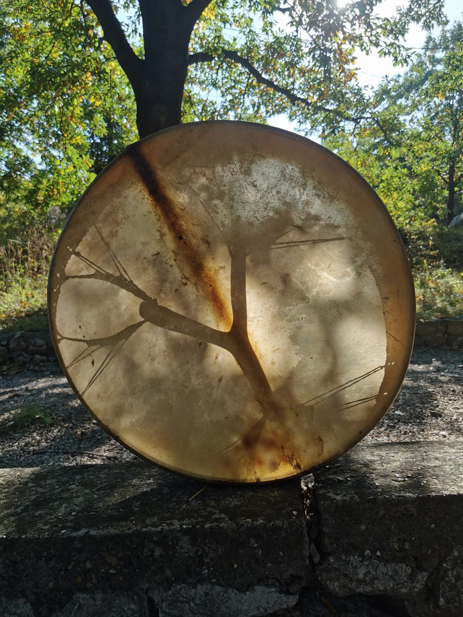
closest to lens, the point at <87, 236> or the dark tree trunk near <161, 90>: point at <87, 236>
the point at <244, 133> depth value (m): 1.87
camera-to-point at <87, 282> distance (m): 1.89
